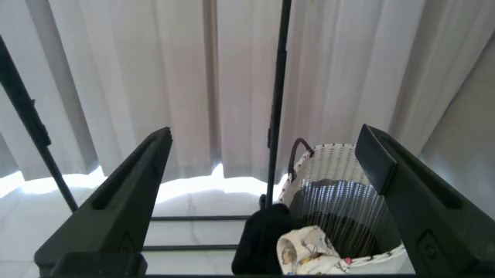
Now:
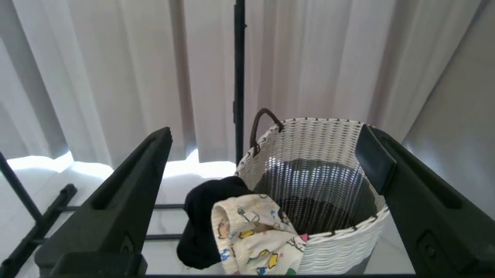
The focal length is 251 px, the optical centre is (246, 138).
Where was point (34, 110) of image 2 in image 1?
[72, 127]
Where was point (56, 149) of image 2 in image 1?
[89, 164]
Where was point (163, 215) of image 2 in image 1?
[195, 226]
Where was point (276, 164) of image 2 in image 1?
[305, 184]
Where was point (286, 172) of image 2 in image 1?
[313, 191]
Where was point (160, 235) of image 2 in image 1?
[194, 246]
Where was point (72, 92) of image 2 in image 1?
[108, 111]
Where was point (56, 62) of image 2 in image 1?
[95, 84]
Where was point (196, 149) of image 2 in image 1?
[220, 165]
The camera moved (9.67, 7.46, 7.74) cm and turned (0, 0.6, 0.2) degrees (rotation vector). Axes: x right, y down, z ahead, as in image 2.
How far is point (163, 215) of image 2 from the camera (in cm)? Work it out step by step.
Match in image 1: (195, 226)
Lens distortion: small
Without the rotation = (195, 226) rotated by (0, -0.6, -0.2) degrees = (193, 226)
Parallax in x = 193 − 163 = 30 px
Pixels from centre = 193 − 246 = -53 px
Depth = (focal length × move right − pixels from centre × move ahead) ÷ parallax = (251 × 9.67 − (-53) × 7.74) ÷ 30 = (2427.17 − (-410.22)) ÷ 30 = 2837.39 ÷ 30 = 94.6 cm
